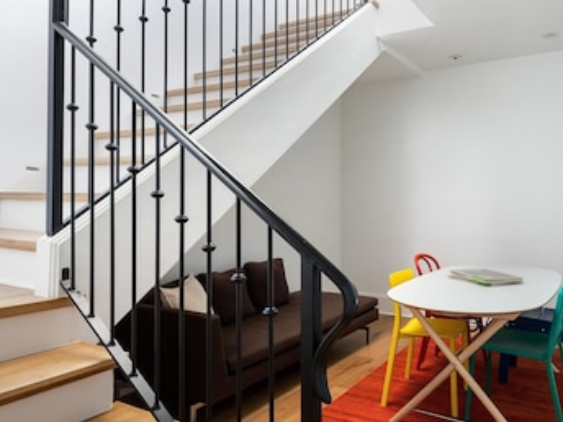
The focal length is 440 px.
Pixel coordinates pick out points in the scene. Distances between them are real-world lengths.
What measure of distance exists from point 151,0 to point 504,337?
3544 millimetres

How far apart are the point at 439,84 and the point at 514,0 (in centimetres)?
167

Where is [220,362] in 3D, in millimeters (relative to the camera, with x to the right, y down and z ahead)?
(-314, 854, 2604)

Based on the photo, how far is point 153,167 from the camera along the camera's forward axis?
7.18 feet

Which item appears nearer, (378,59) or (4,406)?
(4,406)

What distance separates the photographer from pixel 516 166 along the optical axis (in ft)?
13.3

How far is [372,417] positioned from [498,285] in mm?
1124

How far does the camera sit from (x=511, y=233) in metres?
4.09

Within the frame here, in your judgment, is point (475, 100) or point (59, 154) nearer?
point (59, 154)

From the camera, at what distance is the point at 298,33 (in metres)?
3.87

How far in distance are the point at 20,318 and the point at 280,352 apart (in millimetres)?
1652

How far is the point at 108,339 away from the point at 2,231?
1.43 meters

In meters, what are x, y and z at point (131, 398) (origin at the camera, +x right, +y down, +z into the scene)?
(-0.87, 1.15, 2.95)

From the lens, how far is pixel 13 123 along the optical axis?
3.02 meters

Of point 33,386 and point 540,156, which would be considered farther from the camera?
point 540,156

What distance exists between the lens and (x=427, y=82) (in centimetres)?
469

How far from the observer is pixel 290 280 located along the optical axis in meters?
4.88

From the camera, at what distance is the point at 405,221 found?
487 centimetres

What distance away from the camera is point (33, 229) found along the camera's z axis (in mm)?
2657

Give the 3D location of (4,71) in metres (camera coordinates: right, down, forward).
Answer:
(-1.55, -0.81, 2.96)

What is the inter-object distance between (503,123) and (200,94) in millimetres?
2928

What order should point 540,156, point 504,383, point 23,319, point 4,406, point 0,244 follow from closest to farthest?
1. point 4,406
2. point 23,319
3. point 0,244
4. point 504,383
5. point 540,156

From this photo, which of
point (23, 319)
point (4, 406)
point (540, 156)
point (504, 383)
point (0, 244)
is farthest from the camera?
point (540, 156)
